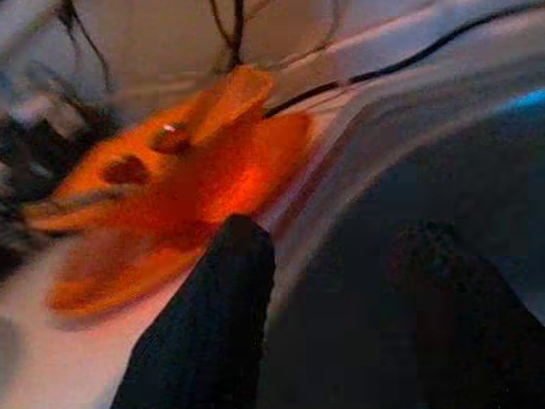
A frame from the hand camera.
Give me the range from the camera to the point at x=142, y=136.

15.9 in

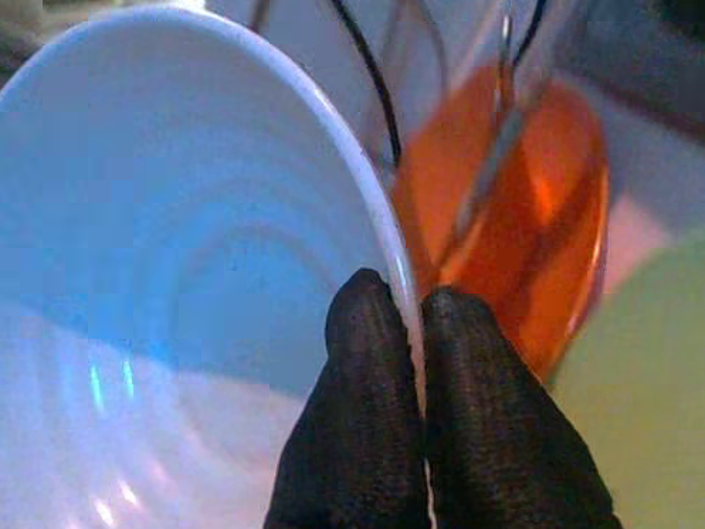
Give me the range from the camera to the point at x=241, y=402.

6.2 in

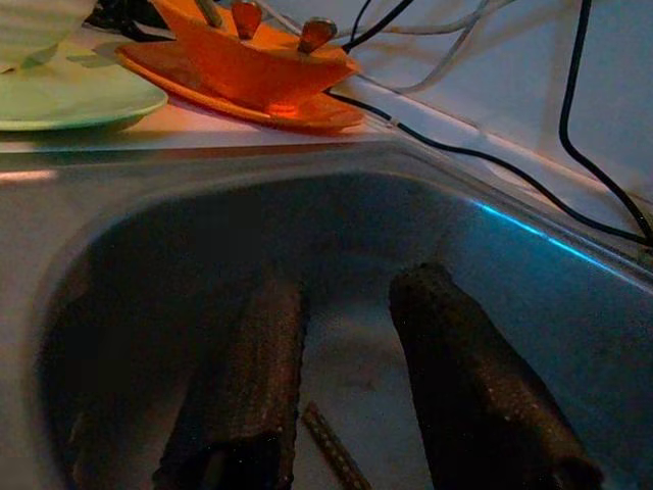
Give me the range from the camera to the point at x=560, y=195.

15.5 in

